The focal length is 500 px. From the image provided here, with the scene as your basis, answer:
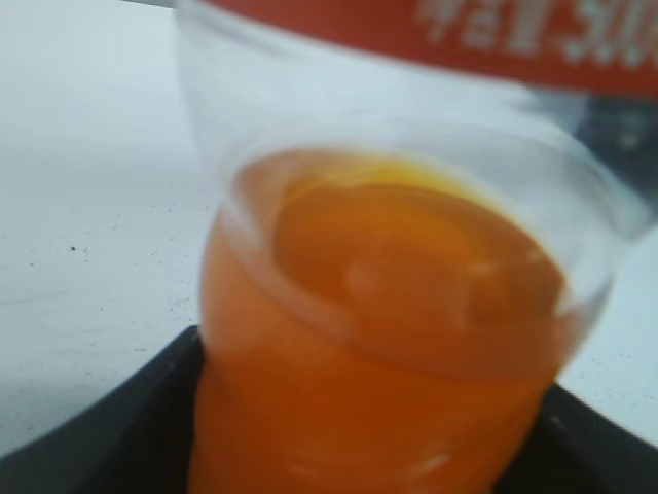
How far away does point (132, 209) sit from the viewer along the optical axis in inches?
7.95

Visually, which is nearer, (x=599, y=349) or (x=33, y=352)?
(x=33, y=352)

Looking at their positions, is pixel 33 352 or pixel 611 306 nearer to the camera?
pixel 33 352

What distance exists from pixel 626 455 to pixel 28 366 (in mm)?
139

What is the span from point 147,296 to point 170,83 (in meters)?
0.190

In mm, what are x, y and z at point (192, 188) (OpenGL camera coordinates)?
(-60, 18, -221)

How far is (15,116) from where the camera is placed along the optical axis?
246mm

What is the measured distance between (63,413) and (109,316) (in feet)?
0.111

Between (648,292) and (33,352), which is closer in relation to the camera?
(33,352)

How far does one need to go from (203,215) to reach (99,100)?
0.392ft

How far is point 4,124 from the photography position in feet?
0.784

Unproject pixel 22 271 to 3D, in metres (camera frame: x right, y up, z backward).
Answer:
(-0.099, -0.013, -0.165)

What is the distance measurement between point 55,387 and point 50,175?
110mm

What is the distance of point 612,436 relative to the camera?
2.92 inches

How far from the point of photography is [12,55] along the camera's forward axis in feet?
1.006

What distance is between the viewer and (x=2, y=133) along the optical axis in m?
0.232

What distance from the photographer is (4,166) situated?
0.211 m

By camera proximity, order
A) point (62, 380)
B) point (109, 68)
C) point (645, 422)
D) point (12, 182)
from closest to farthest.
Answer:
point (62, 380), point (645, 422), point (12, 182), point (109, 68)

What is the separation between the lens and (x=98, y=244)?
0.596ft

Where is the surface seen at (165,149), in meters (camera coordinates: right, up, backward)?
(-0.079, 0.039, -0.245)

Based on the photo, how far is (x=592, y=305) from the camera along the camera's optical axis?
20.3 centimetres

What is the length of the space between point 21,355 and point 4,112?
0.523ft

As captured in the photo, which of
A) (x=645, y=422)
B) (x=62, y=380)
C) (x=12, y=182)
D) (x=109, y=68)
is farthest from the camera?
(x=109, y=68)
